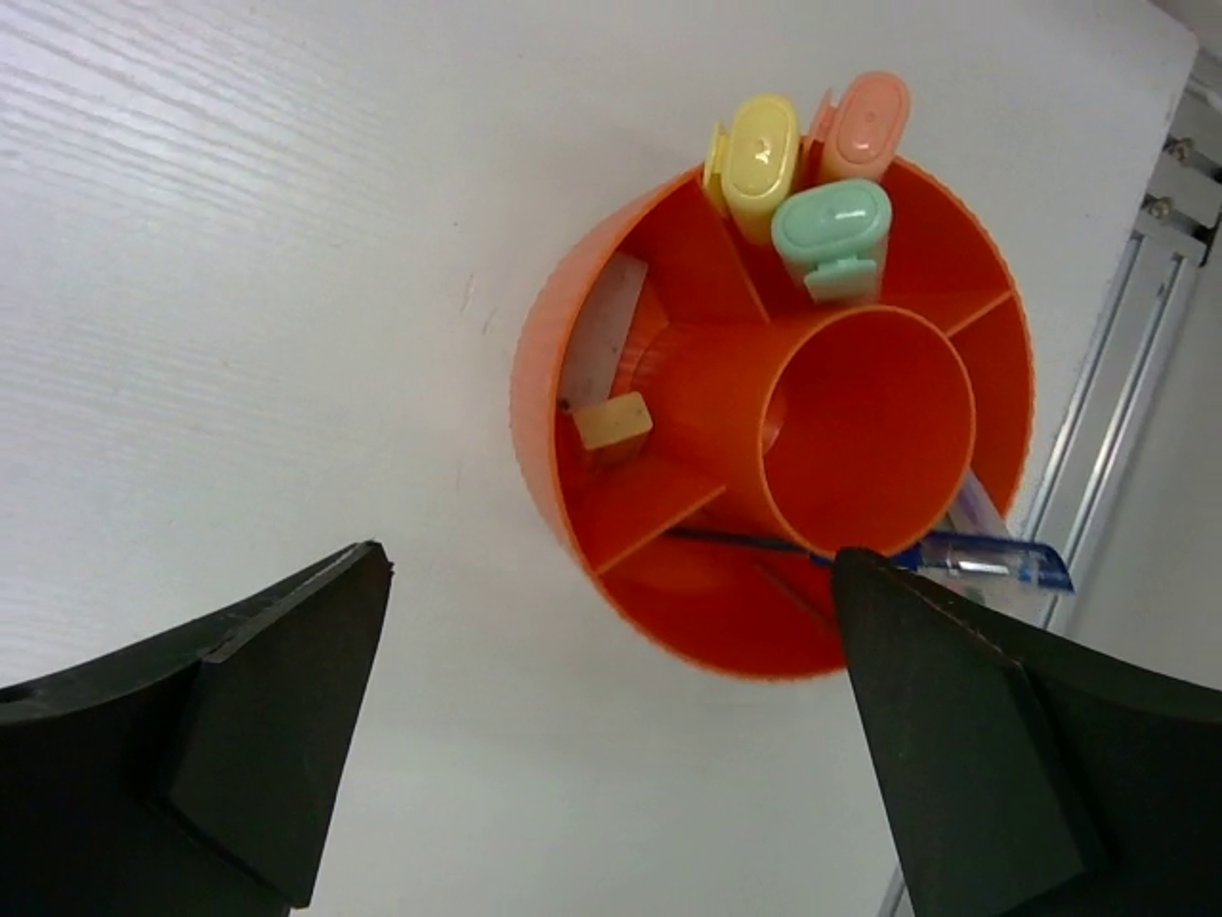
- Check whether the yellow highlighter at pixel (755,153) measures more than 0.8 centimetres from side to side.
- Yep.
- Check whether the beige stub at pixel (611,421) measures more than 5 centimetres from side to side.
- Nope.
- Determine whether the yellow highlighter at pixel (755,153) or the beige stub at pixel (611,421) is closer to the camera.
- The yellow highlighter.
- Can you tell how far the blue pen at pixel (984,560) is from the camera? No need to be exact.
- Roughly 20 centimetres.
